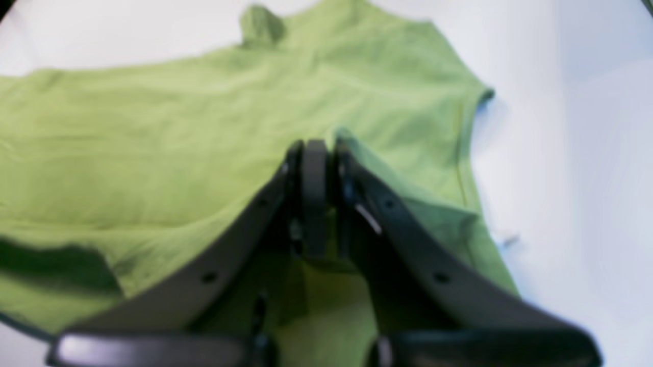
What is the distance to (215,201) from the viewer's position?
223 millimetres

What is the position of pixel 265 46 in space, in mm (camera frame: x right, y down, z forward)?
(-66, -146, 296)

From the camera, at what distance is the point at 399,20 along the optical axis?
28.3 cm

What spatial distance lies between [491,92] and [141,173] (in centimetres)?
30.5

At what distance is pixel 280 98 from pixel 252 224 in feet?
0.692

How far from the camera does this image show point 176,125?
264 millimetres

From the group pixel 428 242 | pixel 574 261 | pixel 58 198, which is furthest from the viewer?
pixel 58 198

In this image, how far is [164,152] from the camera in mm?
251

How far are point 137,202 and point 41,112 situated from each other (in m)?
0.184

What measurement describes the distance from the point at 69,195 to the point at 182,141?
0.106 meters

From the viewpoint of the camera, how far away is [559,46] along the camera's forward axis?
0.249 meters

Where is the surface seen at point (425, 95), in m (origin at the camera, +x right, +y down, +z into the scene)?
(0.083, -0.075, 0.236)

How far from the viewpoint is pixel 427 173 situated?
20.7cm

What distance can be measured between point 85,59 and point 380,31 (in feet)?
1.126

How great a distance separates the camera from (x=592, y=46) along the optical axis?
0.799 feet

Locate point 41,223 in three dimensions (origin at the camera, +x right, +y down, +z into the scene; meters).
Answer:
(-0.240, 0.033, 0.231)

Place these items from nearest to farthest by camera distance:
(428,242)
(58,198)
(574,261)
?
(428,242), (574,261), (58,198)

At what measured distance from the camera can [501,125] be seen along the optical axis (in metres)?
0.221

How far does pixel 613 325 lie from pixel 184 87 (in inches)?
14.91

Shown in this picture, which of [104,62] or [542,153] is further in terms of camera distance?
[104,62]

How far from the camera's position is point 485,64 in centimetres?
25.0

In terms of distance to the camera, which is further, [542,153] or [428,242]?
[542,153]

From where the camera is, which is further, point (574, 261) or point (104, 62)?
point (104, 62)
